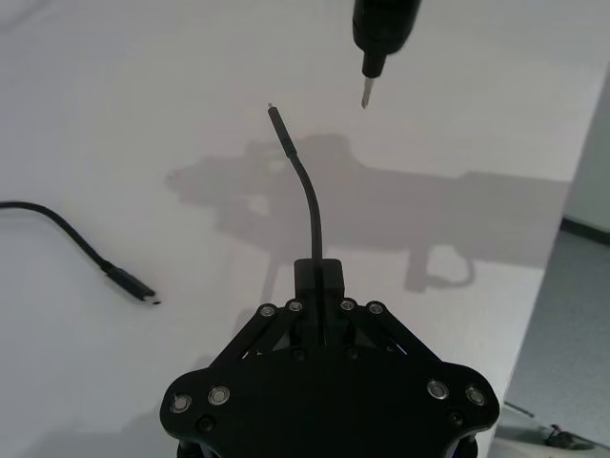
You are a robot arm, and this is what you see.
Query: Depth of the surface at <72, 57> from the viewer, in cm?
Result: The depth is 31.5 centimeters.
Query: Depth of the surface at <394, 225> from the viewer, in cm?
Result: The depth is 24.9 centimeters.
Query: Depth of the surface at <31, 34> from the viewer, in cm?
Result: The depth is 33.1 centimeters.
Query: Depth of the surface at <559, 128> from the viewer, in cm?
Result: The depth is 31.7 centimeters.
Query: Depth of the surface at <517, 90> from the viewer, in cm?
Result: The depth is 34.3 centimeters.
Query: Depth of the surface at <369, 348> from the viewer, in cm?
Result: The depth is 11.3 centimeters.
